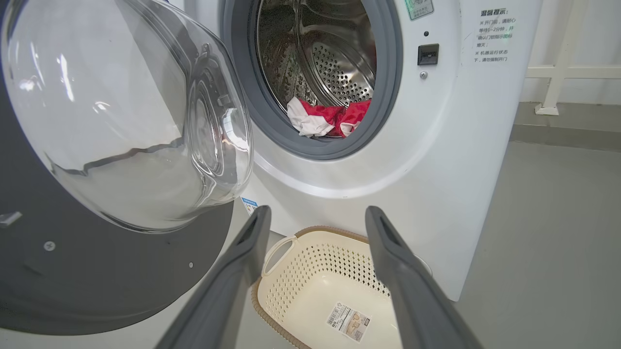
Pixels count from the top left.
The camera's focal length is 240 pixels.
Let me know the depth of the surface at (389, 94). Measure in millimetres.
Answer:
The depth is 326 millimetres.
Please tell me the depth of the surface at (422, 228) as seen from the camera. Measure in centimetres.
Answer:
The camera is 41.1 centimetres from the surface at (422, 228).
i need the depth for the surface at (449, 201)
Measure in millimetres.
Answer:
The depth is 353 millimetres.
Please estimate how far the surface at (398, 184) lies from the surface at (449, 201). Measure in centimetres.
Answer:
Roughly 7.8 centimetres in a straight line.
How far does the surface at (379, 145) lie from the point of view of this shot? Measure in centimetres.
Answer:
Depth: 38.6 centimetres.
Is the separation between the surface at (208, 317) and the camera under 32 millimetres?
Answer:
No.
